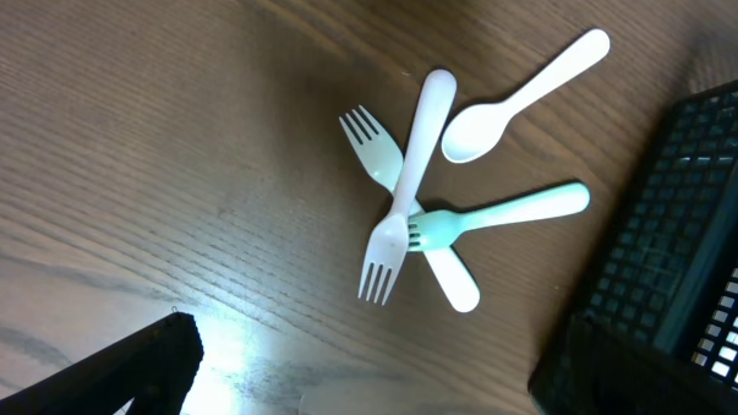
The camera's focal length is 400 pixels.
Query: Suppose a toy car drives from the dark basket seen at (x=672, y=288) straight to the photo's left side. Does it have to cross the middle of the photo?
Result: Yes.
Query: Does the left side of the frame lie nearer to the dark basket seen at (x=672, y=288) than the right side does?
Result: No.
